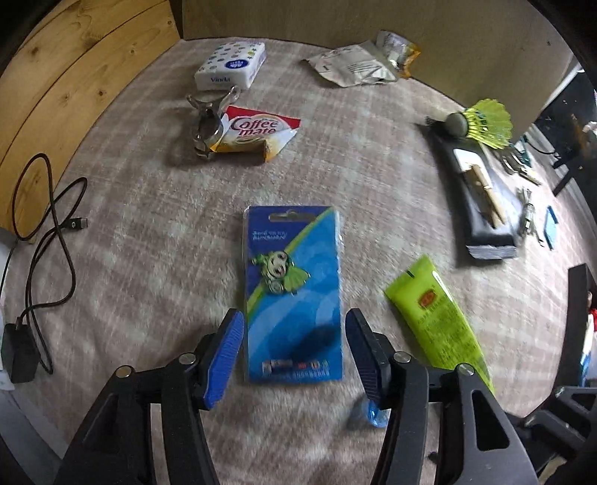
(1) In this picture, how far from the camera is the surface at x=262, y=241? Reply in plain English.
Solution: The distance from the camera to the surface at x=262, y=241 comes out to 12.5 centimetres.
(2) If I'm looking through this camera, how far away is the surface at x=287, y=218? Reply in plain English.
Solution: The distance from the camera to the surface at x=287, y=218 comes out to 12.9 centimetres.
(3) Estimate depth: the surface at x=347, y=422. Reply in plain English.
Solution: The photo places the surface at x=347, y=422 at a depth of 11.1 centimetres.
